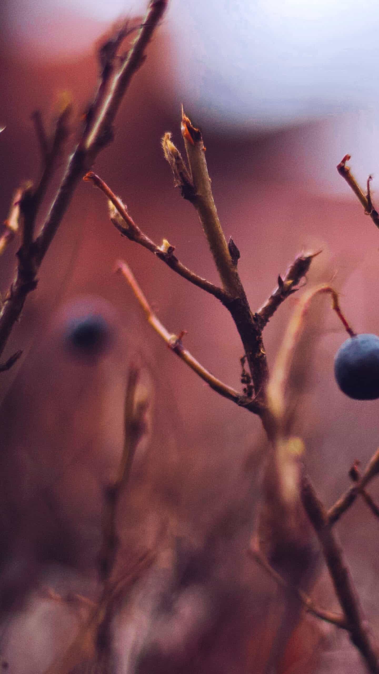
For this image, determine the depth of the blue blueberry at x=88, y=334. Answer in cm. Return JSON. -> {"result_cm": 8.9}
4 centimeters: is the blurred blueberry at x=87, y=327 farther than that from the camera? Return JSON. -> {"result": true}
Estimate how far from the lens point x=217, y=490 is. Answer in cm. Return JSON. -> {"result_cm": 9.2}
